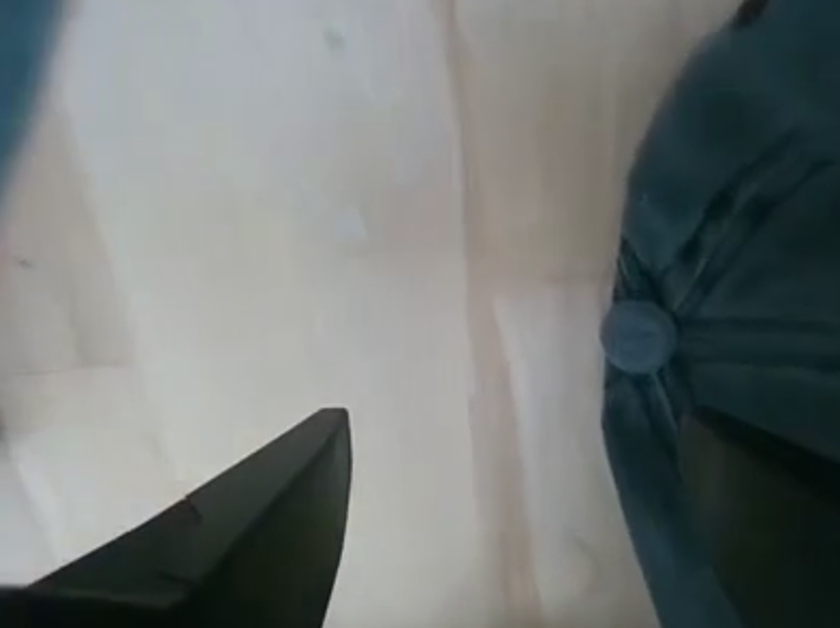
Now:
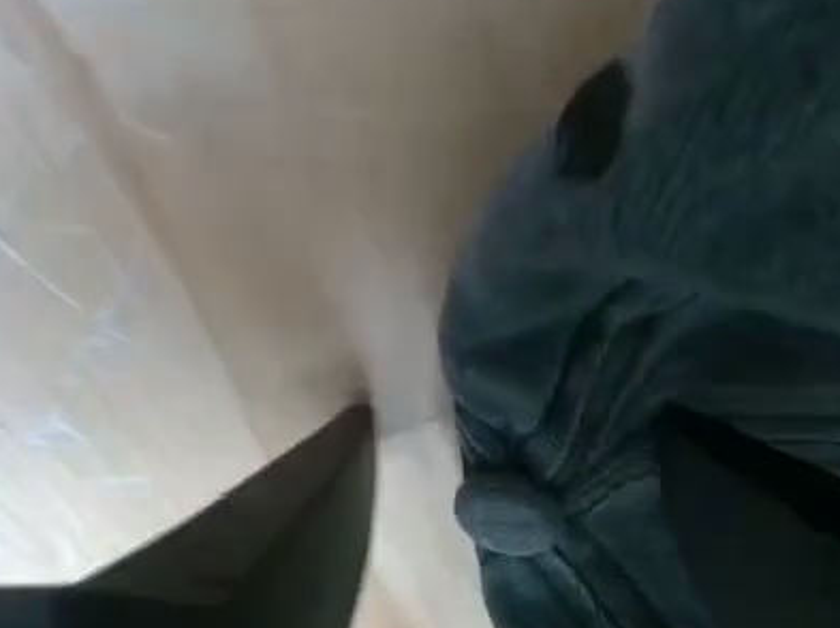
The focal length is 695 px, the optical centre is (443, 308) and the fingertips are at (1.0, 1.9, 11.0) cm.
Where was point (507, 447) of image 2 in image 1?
[650, 279]
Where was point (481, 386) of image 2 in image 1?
[648, 213]
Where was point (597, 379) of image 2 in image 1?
[721, 241]
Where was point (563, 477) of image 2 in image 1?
[682, 312]
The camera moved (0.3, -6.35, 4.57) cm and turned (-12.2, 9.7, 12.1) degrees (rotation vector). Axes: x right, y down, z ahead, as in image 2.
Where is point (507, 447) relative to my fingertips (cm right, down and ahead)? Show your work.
Match in image 1: (650, 279)
Lens distortion: small
With the camera's turn undone = (650, 279) rotated by (12.2, -9.7, -12.1) degrees = (506, 100)
Disparity in y = 100 - 447 = -347 px
Pixels from centre = 100 - 308 = -208 px
Depth = (focal length * move down - pixels from centre * move ahead) / disparity = (695 * (-6.35) - (-208) * 4.57) / (-347) = (-4413.25 - (-950.56)) / (-347) = -3462.69 / (-347) = 10.0 cm
Right of the camera = (x - centre x) * depth / focal length = (507 - 443) * 10.0 / 695 = 0.9 cm
Down from the camera = (y - centre y) * depth / focal length = (447 - 308) * 10.0 / 695 = 2.0 cm
From the fingertips = (right, down, depth) - fingertips = (0.9, 2.0, 10.0) - (1.0, 1.9, 11.0) = (-0.1, 0.1, -1.0) cm
Between the fingers? yes
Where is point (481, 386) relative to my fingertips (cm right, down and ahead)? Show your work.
Match in image 1: (648, 213)
Lens distortion: small
With the camera's turn undone = (648, 213) rotated by (12.2, -9.7, -12.1) degrees = (493, 31)
Disparity in y = 31 - 386 = -355 px
Pixels from centre = 31 - 308 = -277 px
Depth = (focal length * move down - pixels from centre * move ahead) / disparity = (695 * (-6.35) - (-277) * 4.57) / (-355) = (-4413.25 - (-1265.89)) / (-355) = -3147.36 / (-355) = 8.9 cm
Right of the camera = (x - centre x) * depth / focal length = (481 - 443) * 8.9 / 695 = 0.5 cm
Down from the camera = (y - centre y) * depth / focal length = (386 - 308) * 8.9 / 695 = 1.0 cm
From the fingertips = (right, down, depth) - fingertips = (0.5, 1.0, 8.9) - (1.0, 1.9, 11.0) = (-0.5, -0.9, -2.1) cm
Between the fingers? maybe
